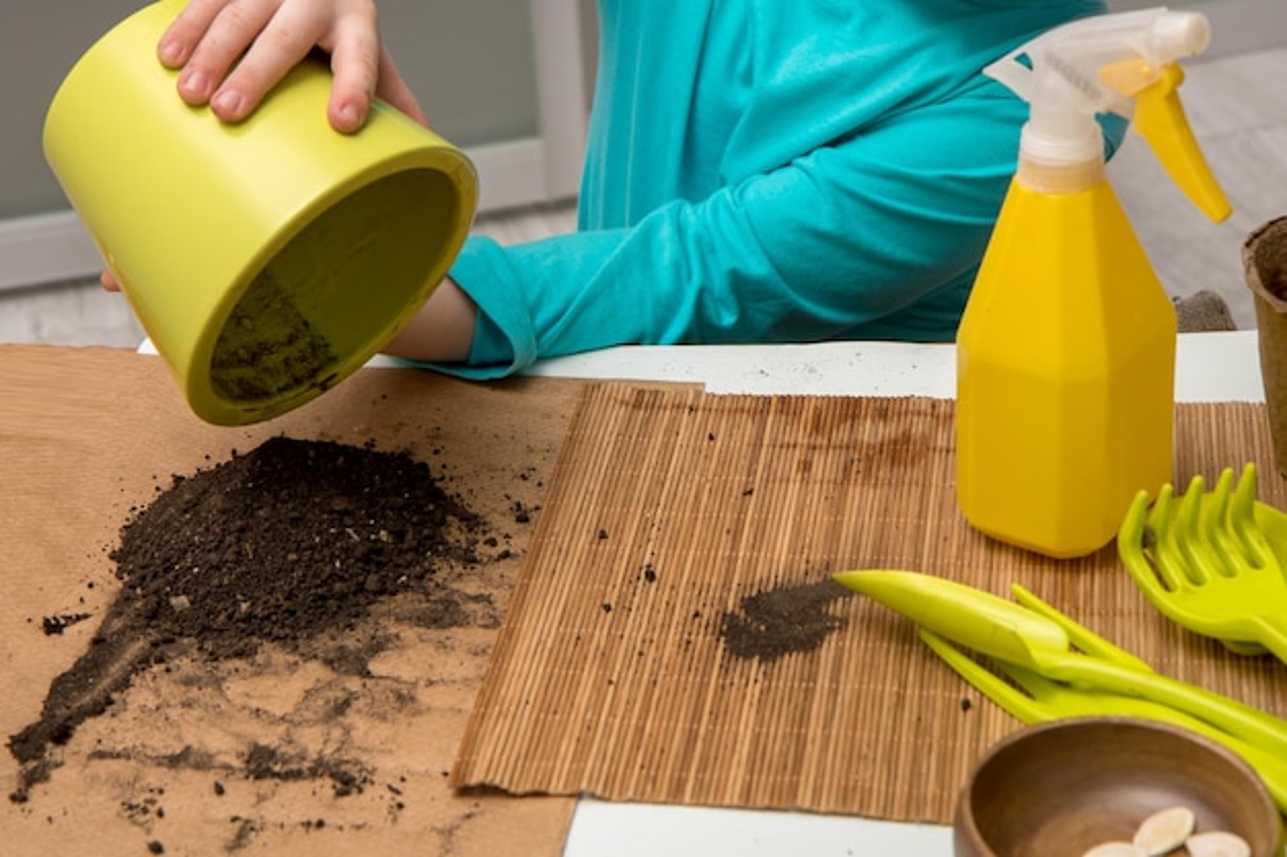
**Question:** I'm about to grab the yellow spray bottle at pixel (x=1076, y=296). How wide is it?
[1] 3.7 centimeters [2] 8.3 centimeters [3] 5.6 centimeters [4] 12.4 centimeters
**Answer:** 2

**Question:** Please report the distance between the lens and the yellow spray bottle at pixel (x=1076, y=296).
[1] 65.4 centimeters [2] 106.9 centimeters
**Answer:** 2

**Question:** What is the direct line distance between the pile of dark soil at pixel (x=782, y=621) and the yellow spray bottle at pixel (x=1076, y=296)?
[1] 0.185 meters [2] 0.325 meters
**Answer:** 1

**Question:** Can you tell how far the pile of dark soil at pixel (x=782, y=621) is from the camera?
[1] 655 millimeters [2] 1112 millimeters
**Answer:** 2

